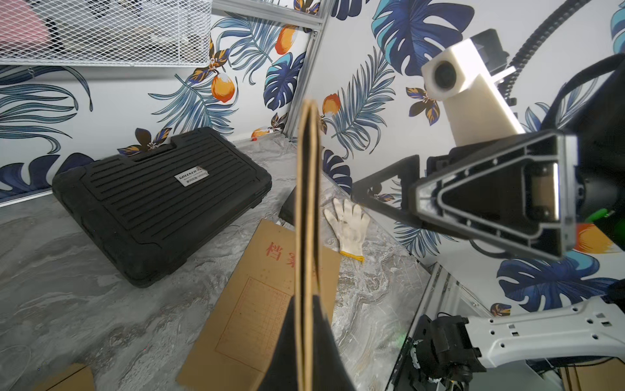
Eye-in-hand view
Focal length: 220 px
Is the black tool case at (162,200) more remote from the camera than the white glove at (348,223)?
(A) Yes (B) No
B
